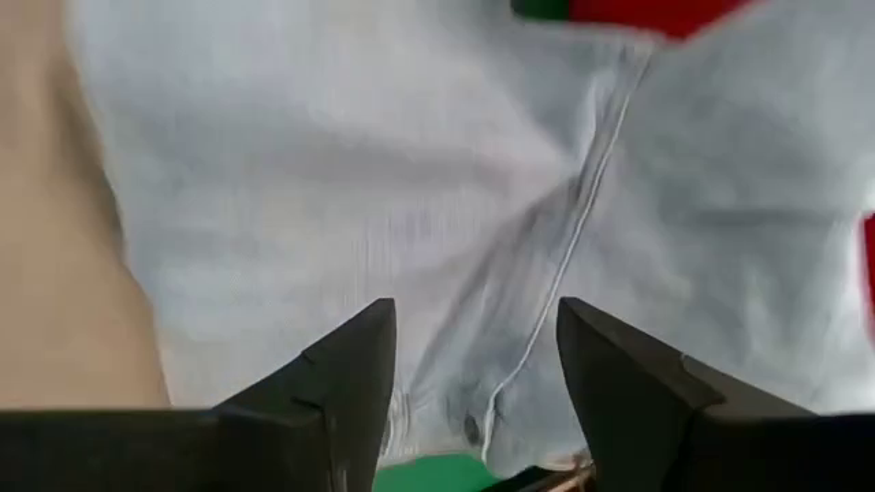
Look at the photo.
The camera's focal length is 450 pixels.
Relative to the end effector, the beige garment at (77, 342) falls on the left.
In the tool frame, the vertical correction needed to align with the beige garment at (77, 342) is 46 mm down.
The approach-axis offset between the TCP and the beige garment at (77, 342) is 62 mm.
